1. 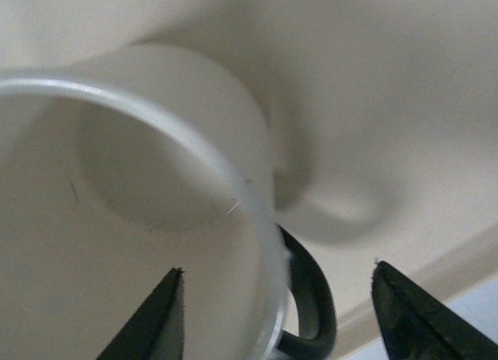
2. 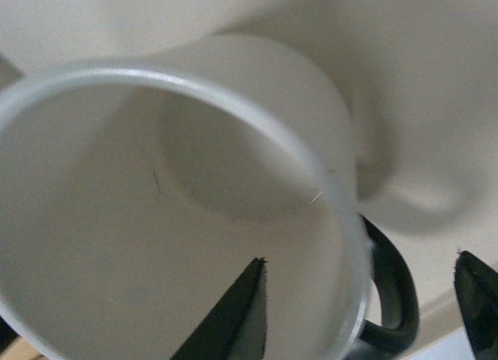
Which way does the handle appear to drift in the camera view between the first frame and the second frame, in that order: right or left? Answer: right
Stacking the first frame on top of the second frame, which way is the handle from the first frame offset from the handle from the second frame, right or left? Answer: left
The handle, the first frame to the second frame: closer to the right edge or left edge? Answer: right edge
